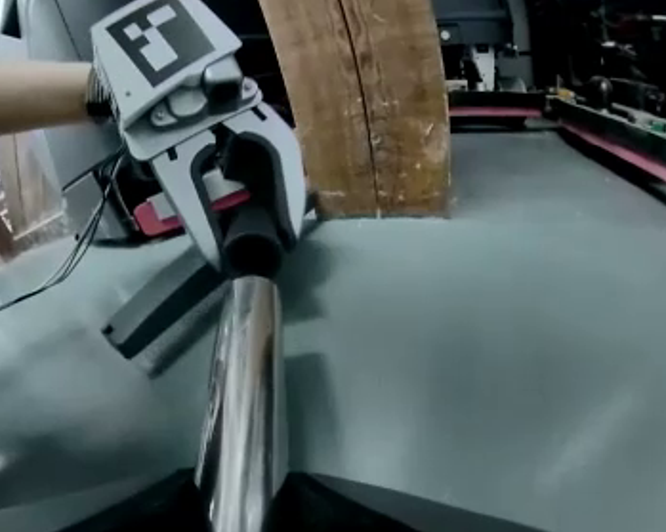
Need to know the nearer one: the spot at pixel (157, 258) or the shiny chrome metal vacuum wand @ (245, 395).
the shiny chrome metal vacuum wand @ (245, 395)
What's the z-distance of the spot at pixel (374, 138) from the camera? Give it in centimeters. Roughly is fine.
approx. 30 cm
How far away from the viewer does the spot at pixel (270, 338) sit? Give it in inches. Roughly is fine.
approx. 5 in
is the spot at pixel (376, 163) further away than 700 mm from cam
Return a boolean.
false
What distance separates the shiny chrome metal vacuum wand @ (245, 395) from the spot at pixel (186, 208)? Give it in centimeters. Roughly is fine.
approx. 14 cm
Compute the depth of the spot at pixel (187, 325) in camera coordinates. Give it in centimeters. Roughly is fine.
approx. 23 cm
